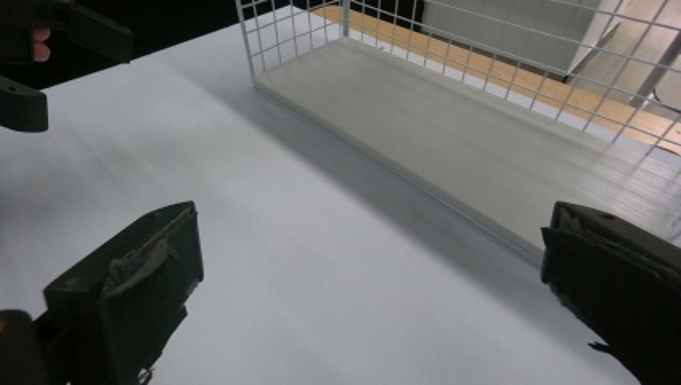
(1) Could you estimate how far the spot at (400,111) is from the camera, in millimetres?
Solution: 346 millimetres
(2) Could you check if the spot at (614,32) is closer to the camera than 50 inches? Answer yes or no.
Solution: No
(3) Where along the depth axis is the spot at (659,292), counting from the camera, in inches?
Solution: 2.4 inches
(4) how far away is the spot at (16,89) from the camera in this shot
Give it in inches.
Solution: 6.3 inches
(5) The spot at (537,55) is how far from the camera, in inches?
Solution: 61.7 inches
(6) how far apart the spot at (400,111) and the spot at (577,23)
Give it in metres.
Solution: 1.520 metres
